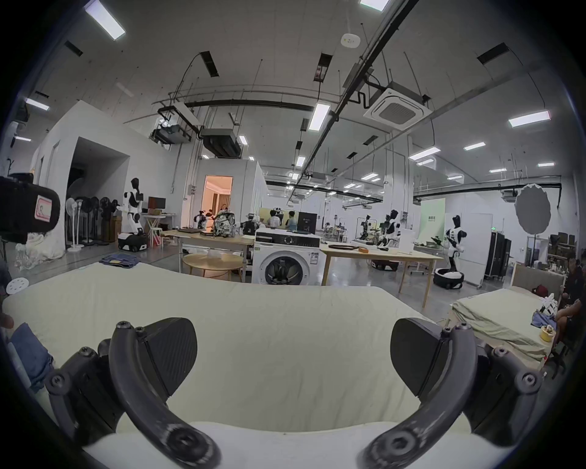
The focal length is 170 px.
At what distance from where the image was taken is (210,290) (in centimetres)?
81.7

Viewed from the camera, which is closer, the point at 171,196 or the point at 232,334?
the point at 232,334

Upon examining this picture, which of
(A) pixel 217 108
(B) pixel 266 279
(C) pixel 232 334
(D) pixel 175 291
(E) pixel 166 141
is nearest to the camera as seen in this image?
(C) pixel 232 334

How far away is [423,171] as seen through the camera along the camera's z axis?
24.865ft

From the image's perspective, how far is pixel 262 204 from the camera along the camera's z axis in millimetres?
8343

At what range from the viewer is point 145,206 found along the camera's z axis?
13.214 feet

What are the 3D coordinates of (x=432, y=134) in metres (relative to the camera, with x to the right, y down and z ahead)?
(5.497, -3.971, 4.631)

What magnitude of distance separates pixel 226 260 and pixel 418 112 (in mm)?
3968

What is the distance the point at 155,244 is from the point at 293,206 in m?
6.265

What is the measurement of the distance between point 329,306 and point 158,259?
126.69 inches

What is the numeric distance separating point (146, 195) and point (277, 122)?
5.946 metres

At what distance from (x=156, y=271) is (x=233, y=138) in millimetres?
5328

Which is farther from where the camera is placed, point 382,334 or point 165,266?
point 165,266

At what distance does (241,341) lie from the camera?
0.484m

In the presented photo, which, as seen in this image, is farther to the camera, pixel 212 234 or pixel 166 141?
pixel 166 141

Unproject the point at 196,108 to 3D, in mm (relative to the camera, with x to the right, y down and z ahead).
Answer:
(-3531, -4615, 4609)

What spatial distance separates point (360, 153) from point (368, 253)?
29.303ft

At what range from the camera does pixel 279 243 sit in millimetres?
1496

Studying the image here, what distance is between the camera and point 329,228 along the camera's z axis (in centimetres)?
810.8

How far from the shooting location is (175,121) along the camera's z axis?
13.084 feet

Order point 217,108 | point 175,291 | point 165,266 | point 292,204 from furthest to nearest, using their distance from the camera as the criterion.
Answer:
1. point 292,204
2. point 217,108
3. point 165,266
4. point 175,291

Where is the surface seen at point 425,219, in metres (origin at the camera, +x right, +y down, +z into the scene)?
(3.978, -0.438, 4.224)

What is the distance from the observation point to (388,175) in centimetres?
621.5
